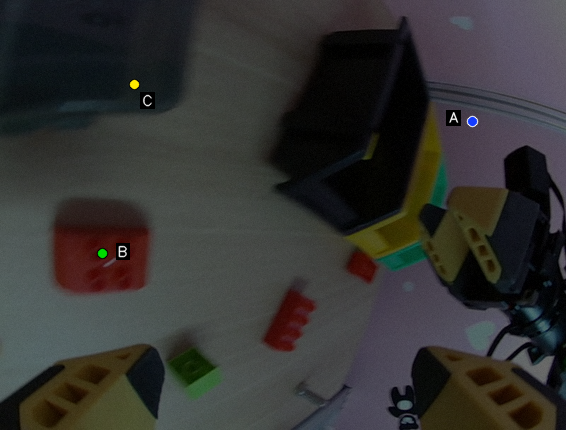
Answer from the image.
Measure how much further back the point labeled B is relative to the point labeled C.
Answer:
0.042 metres
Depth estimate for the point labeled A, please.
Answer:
0.503 metres
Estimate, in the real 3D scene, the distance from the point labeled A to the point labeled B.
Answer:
0.658 metres
